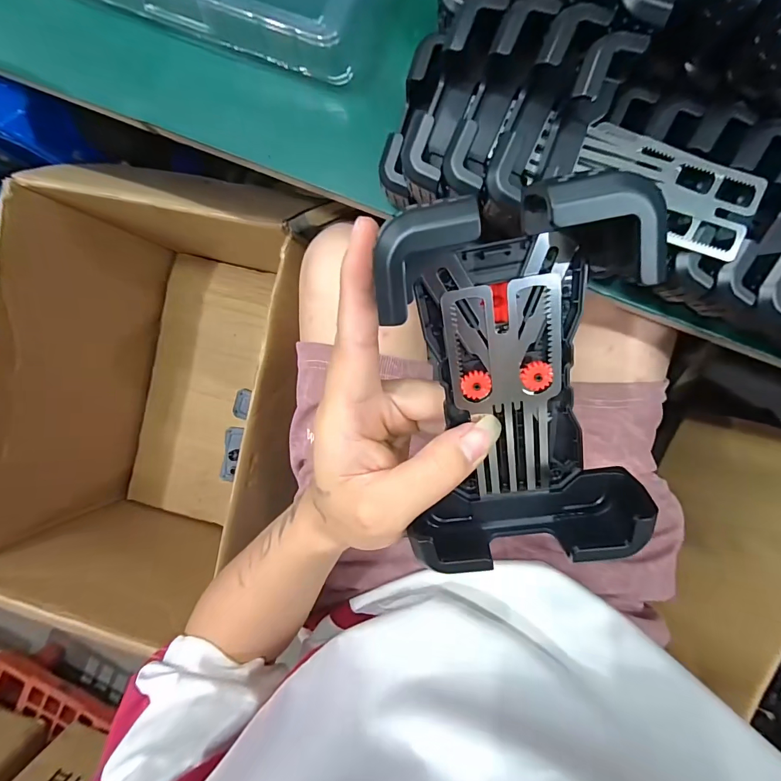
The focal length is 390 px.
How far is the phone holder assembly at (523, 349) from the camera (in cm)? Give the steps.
Opposite edges: (592, 175), (592, 562)
Physical size ≈ 14.7 cm
Apparent size = 562 - 175 = 387 px
Distance from the camera = focal length × physical size / apparent size = 390 × 14.7 / 387 = 14.8 cm
